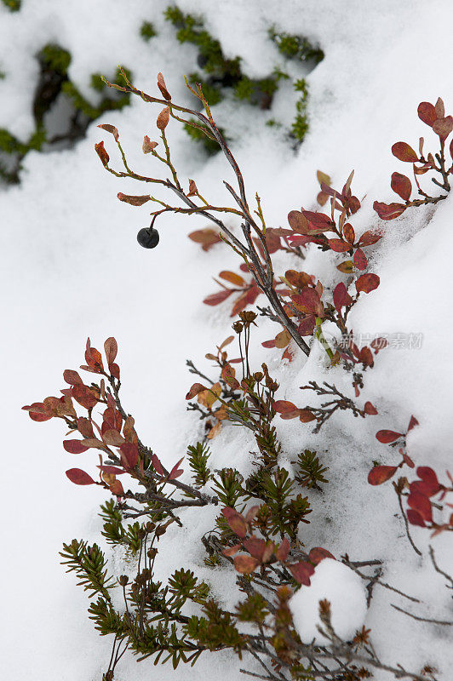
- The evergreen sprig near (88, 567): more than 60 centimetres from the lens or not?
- No.
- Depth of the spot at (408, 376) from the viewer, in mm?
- Approx. 239 millimetres.
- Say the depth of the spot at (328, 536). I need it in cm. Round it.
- Approx. 26 centimetres.
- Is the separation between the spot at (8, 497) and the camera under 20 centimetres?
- No.
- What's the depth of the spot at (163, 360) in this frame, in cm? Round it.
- Approx. 38 centimetres.
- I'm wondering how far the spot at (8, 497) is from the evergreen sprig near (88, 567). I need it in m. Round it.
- Approx. 0.11 metres.
